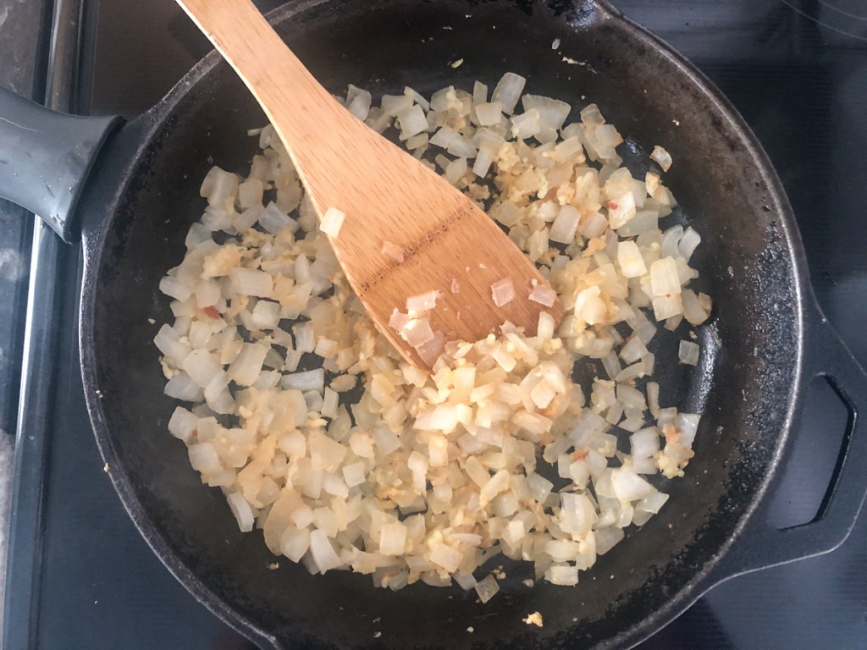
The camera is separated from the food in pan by 33.5cm.
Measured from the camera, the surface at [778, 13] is 37.7cm away.
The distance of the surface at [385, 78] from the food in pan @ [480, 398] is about 13.8cm.
